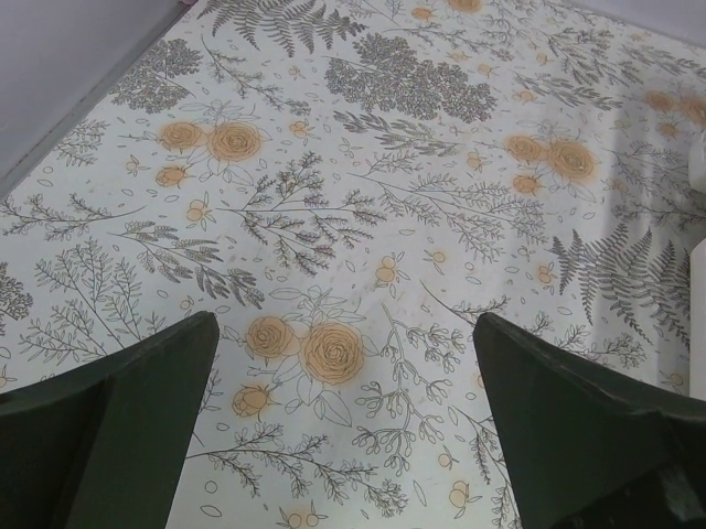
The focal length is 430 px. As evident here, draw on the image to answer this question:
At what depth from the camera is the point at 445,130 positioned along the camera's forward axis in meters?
0.362

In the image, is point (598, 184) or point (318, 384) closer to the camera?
point (318, 384)

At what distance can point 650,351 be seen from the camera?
0.956 ft

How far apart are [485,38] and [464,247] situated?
0.829 feet

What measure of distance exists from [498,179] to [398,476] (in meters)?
0.236

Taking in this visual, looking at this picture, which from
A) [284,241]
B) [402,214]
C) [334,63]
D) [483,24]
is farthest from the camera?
[483,24]

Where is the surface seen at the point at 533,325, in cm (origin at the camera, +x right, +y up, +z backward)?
(12.0, -3.7, -29.0)

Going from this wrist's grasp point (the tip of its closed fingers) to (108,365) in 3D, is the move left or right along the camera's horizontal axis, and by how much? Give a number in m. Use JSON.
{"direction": "left", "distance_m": 0.053}

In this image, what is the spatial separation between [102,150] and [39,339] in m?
0.145

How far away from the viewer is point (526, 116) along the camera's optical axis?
383 mm

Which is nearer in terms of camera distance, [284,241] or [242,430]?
[242,430]

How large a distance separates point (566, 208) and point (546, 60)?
183 millimetres

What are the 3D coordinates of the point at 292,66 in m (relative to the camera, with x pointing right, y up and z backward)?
(-0.056, 0.180, -0.377)

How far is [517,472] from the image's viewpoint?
0.116m

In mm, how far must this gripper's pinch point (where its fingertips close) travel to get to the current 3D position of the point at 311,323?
126

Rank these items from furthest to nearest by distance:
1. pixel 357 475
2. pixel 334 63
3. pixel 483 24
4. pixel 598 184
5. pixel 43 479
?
pixel 483 24
pixel 334 63
pixel 598 184
pixel 357 475
pixel 43 479

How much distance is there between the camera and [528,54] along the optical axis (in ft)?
1.393

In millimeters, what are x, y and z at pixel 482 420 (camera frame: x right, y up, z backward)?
(76, -90, -257)

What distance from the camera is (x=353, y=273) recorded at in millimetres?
291

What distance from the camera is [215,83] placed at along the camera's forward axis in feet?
1.170

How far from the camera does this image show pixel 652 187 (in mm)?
362

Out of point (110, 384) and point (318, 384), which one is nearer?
point (110, 384)

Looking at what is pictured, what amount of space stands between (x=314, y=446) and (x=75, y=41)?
373 millimetres

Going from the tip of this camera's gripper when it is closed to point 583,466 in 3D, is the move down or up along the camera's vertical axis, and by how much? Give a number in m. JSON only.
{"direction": "down", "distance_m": 0.020}

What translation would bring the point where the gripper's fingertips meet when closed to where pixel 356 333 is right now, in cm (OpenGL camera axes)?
(0.4, -2.1, -12.3)

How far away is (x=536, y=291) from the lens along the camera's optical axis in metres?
0.302

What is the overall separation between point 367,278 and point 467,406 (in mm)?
102
